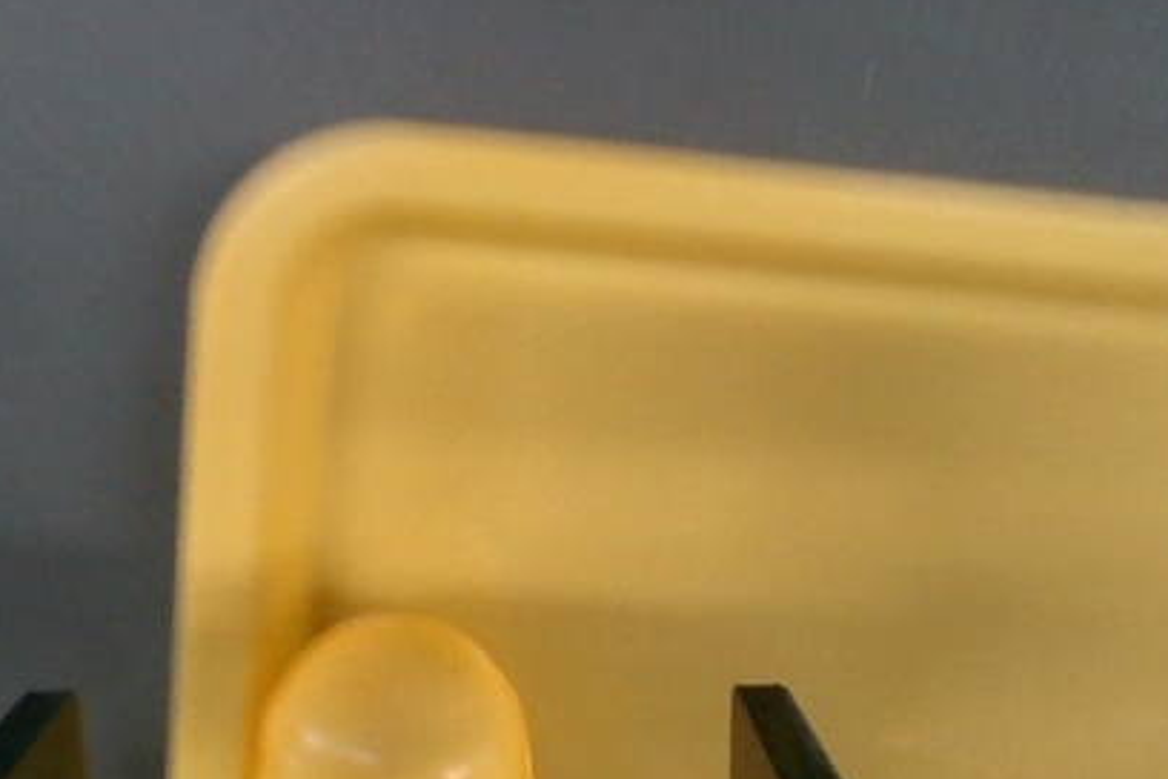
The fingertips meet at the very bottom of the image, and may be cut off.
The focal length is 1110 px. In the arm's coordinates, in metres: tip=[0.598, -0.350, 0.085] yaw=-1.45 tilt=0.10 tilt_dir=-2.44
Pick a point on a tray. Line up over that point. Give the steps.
Tray: pixel (1009, 473)
Where the gripper would land: (413, 554)
Error right in the image ≈ 0.138 m
Error up in the image ≈ 0.014 m
Image right, in the arm's axes = (cos(yaw), sin(yaw)) = (cos(-1.45), sin(-1.45)) = (0.121, -0.993)
Image up, in the arm's axes = (-sin(yaw), cos(yaw)) = (0.993, 0.121)
Move = error right × image right + error up × image up = 0.138 × (0.121, -0.993) + 0.014 × (0.993, 0.121) = (0.031, -0.135) m
Goal = tip + move = (0.598, -0.350) + (0.031, -0.135) = (0.629, -0.485) m
Length of the move = √(0.031² + (-0.135)²) = 0.139 m
Lined up before moving (within 0.02 m)? 0.139 ≥ 0.02, so no
